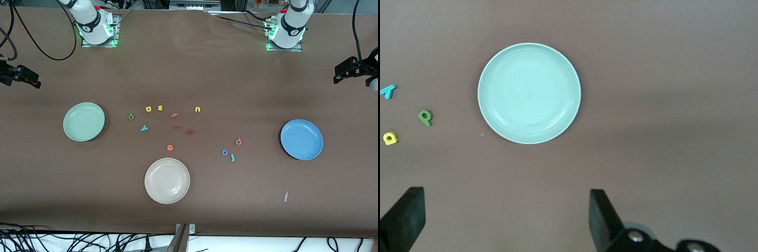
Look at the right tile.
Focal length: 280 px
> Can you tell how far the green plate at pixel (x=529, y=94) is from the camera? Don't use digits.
twenty-two inches
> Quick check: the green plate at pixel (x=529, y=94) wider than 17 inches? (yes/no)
no
